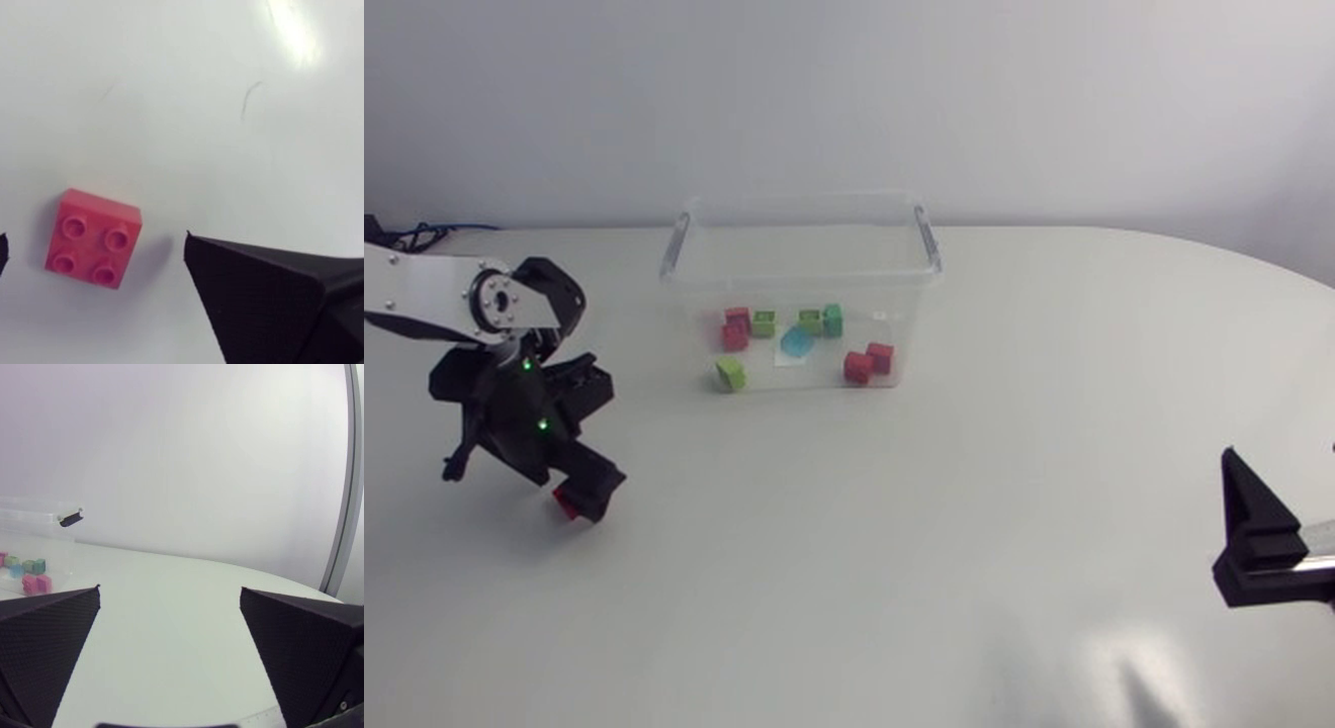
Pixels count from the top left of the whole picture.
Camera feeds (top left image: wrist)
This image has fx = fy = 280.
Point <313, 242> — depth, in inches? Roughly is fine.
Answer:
Estimated at 6 in.
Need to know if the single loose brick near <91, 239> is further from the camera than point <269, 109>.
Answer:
no
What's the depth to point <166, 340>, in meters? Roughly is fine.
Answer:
It's roughly 0.14 m from the lens.
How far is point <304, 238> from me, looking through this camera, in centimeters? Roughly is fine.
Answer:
Depth: 15 cm.
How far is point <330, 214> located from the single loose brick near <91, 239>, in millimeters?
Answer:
About 131 mm apart.
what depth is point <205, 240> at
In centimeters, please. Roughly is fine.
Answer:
It's about 10 cm away.
